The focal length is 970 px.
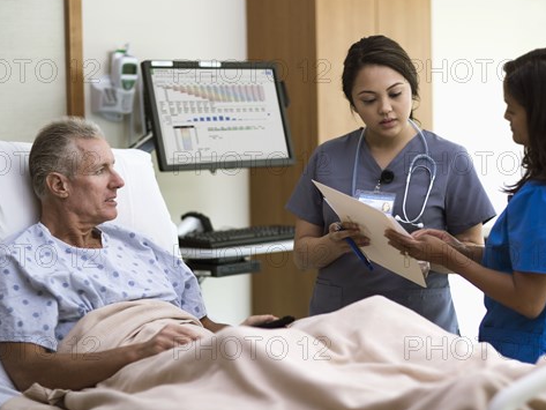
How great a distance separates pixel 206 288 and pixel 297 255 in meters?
1.55

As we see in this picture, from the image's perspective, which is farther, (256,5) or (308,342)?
(256,5)

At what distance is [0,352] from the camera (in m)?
2.16

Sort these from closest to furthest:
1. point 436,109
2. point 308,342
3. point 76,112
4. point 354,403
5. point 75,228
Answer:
point 354,403, point 308,342, point 75,228, point 76,112, point 436,109

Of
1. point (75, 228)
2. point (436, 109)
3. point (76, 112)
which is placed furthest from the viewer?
point (436, 109)

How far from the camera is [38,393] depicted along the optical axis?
2.00 metres

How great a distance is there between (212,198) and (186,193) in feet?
0.45

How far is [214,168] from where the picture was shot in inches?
138

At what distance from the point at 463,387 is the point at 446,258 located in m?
0.74

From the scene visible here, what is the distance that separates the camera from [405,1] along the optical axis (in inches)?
160

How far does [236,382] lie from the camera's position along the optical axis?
5.70ft

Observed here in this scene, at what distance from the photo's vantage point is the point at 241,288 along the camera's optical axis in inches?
166

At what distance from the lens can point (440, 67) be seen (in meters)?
4.99

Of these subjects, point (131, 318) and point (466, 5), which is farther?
point (466, 5)

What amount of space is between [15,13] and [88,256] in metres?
1.40

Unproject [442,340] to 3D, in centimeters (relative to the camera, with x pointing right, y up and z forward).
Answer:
(33, -27, 190)

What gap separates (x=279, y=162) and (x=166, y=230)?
3.39 ft

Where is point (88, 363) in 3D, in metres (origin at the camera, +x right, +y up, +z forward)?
(-0.39, -0.33, 2.04)

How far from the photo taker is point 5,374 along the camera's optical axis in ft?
7.05

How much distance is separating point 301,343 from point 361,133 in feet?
2.87

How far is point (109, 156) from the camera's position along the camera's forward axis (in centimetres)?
245

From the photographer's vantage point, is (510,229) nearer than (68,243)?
Yes

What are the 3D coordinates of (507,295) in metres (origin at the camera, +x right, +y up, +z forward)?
(0.49, -0.19, 2.00)
